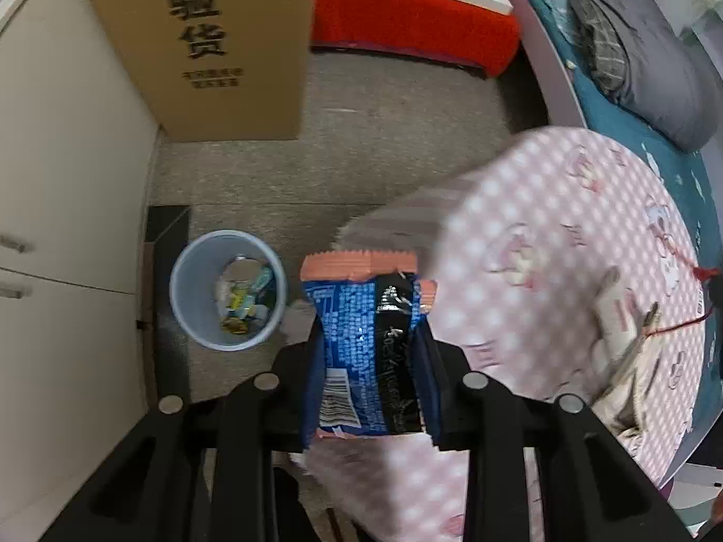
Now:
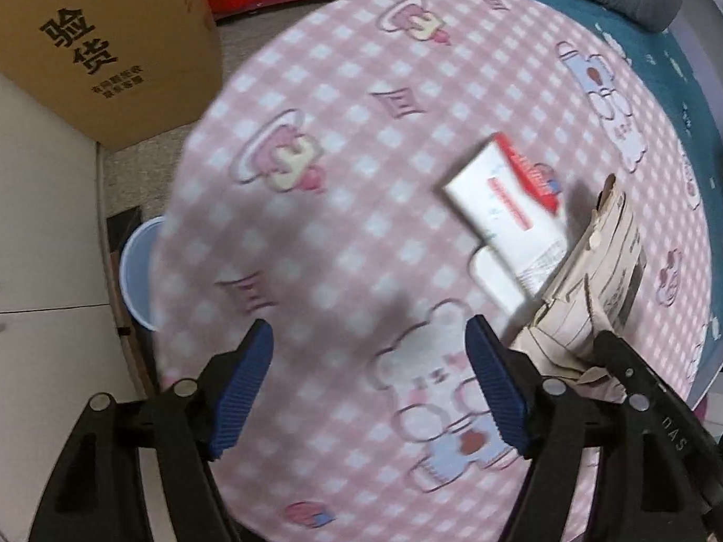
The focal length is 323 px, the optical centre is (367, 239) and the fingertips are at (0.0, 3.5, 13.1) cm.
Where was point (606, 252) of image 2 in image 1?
[646, 352]
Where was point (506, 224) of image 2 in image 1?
[616, 327]
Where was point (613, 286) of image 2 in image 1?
[645, 374]
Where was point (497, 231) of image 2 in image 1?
[611, 331]
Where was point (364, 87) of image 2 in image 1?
[559, 219]
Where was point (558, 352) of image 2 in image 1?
[612, 415]
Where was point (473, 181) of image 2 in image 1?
[609, 300]
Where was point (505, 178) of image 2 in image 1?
[622, 300]
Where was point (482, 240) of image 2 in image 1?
[600, 335]
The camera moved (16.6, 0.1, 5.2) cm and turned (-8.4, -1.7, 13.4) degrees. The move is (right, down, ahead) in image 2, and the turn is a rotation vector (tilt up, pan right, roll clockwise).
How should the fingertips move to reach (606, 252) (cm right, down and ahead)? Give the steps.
Same point in image 1: (646, 352)
Lens distortion: too large to triangulate
Depth ≈ 17.2 cm
Right of the camera ≈ 15.9 cm
Down from the camera ≈ 0.9 cm
Offset = (right, down, depth) - fingertips = (15.9, 0.9, 17.2) - (0.0, 3.5, 13.1) = (15.9, -2.6, 4.1) cm
Between the fingers? no
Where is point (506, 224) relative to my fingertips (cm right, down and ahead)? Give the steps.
Same point in image 1: (616, 327)
Lens distortion: too large to triangulate
Depth ≈ 16.6 cm
Right of the camera ≈ 7.6 cm
Down from the camera ≈ -0.8 cm
Offset = (right, down, depth) - fingertips = (7.6, -0.8, 16.6) - (0.0, 3.5, 13.1) = (7.6, -4.3, 3.5) cm
Between the fingers? no
